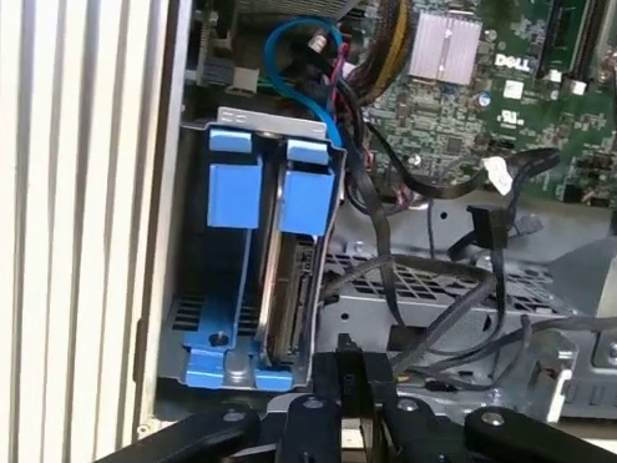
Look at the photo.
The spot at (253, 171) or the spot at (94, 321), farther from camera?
spot at (94, 321)
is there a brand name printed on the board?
Yes, it says DELL in white letters.
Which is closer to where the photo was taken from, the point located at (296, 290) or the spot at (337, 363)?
spot at (337, 363)
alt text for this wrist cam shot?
A black gripper reaches into an open desktop computer with blue drive brackets, loose cables and a green circuit board.
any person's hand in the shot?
No, none visible.
